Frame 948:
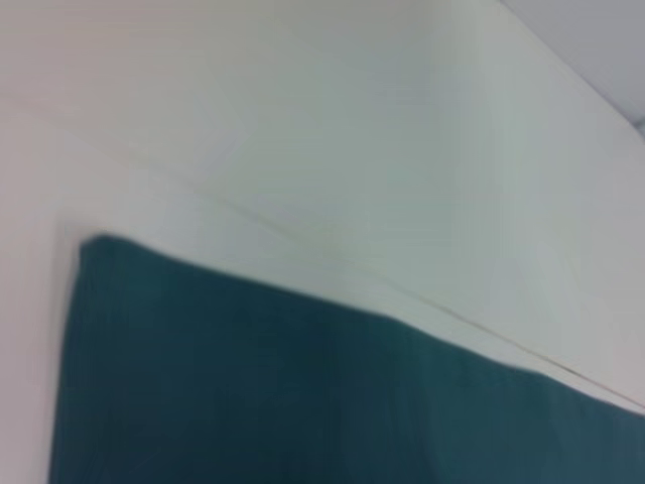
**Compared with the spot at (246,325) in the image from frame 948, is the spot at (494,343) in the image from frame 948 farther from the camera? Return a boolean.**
true

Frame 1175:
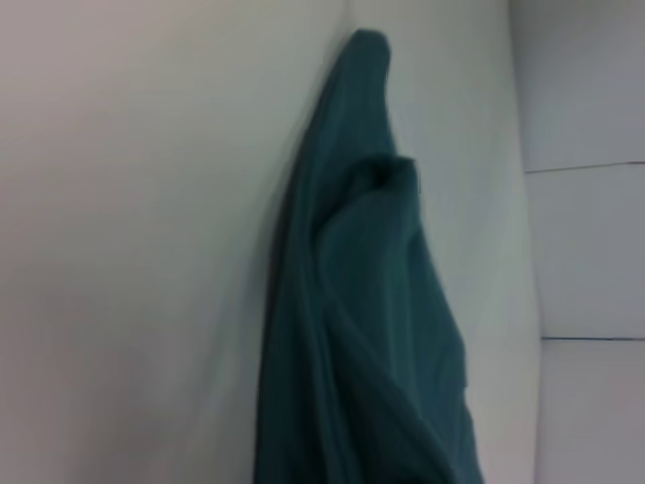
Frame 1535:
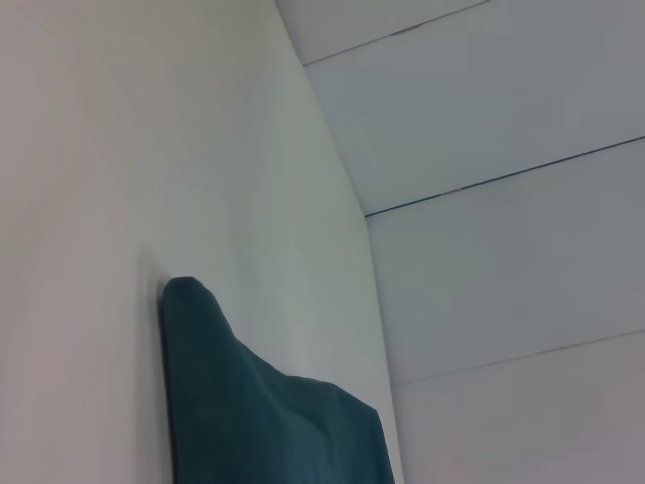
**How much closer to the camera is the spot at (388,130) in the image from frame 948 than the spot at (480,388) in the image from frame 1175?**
3.4 inches

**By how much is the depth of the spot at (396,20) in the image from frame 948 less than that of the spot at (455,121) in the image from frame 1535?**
19.2 inches

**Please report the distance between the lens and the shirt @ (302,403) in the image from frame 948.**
about 11.4 inches

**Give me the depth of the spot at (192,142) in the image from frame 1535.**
about 17.2 inches

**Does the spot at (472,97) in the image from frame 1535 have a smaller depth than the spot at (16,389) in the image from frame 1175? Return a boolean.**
false

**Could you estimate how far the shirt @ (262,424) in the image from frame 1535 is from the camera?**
about 11.9 inches

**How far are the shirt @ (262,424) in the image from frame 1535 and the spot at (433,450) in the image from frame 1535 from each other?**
about 27.8 inches

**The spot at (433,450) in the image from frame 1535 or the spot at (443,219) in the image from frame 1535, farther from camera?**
the spot at (443,219) in the image from frame 1535

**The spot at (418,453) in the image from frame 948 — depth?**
about 12.7 inches

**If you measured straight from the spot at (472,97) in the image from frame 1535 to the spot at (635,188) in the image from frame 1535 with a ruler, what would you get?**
about 12.7 inches

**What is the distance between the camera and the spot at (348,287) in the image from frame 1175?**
about 8.8 inches

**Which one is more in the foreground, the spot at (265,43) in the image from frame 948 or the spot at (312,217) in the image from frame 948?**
the spot at (312,217) in the image from frame 948

